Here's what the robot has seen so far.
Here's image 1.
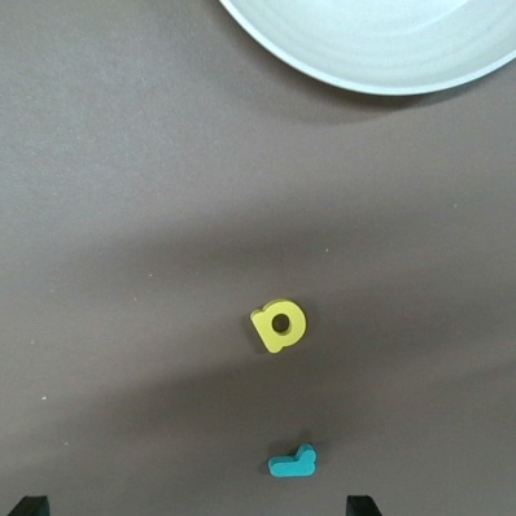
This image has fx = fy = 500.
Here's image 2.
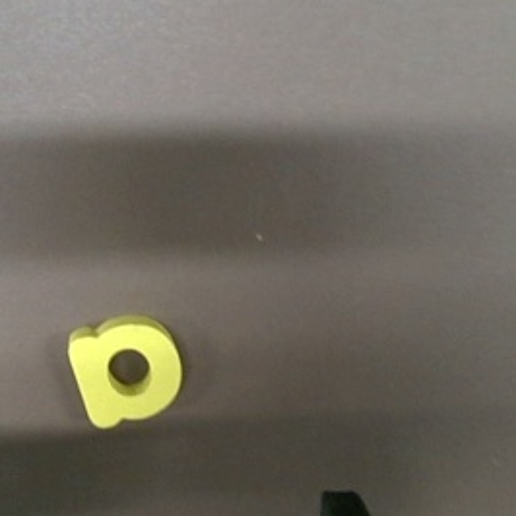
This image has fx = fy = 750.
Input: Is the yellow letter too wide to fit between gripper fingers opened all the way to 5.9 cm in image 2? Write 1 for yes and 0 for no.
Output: 0
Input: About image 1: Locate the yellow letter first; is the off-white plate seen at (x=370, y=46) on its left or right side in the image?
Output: right
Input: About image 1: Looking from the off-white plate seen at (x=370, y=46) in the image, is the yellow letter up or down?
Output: down
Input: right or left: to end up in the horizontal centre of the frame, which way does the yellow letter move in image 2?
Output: right
